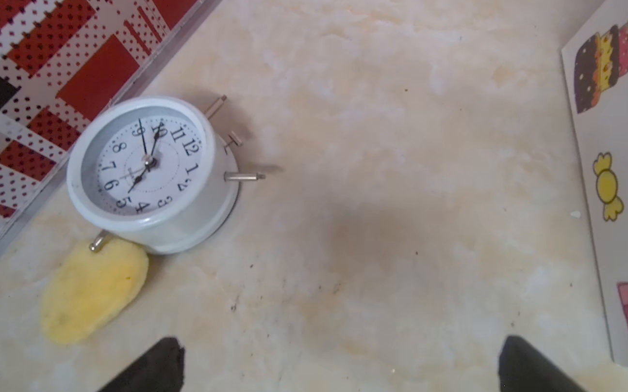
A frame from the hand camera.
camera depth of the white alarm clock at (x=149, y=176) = 20.1 cm.
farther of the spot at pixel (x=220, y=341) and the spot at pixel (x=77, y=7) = The spot at pixel (x=77, y=7).
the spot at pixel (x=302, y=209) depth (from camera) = 22.6 cm.
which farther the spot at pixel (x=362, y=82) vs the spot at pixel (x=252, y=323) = The spot at pixel (x=362, y=82).
